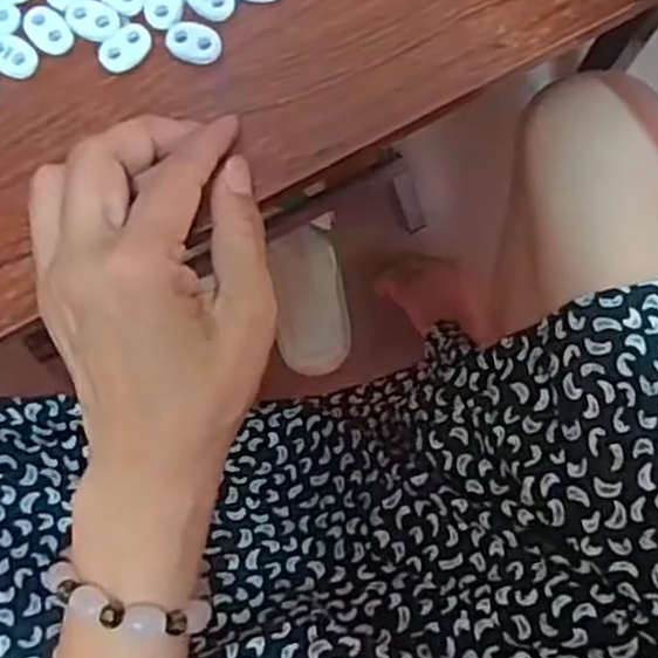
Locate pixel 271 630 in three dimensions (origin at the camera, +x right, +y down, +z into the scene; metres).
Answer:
(-0.029, 0.153, 0.445)

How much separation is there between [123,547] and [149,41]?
0.20 m

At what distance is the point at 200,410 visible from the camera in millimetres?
298

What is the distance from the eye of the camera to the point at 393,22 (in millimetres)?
341

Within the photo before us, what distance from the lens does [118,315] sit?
0.913ft

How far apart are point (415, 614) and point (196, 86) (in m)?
0.29

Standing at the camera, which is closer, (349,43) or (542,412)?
(349,43)

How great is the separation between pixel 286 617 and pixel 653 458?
0.21 m

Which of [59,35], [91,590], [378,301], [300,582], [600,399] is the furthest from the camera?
[378,301]

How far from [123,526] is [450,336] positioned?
306mm

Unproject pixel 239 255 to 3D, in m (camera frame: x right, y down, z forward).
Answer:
(-0.033, -0.028, 0.311)

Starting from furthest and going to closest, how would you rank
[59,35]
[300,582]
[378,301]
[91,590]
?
[378,301] > [300,582] > [59,35] > [91,590]

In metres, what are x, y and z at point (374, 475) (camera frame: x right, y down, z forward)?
(0.028, 0.090, 0.528)

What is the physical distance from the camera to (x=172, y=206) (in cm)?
29.1

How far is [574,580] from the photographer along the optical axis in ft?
1.38

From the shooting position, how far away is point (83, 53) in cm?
34.0

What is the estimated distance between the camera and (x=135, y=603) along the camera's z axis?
0.29m

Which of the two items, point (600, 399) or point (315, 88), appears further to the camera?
point (600, 399)

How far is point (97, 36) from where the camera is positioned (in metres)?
0.34

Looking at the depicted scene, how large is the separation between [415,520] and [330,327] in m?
0.35

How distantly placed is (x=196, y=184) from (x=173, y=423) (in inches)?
3.34

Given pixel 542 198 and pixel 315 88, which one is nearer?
pixel 315 88

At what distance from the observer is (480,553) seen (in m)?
0.46
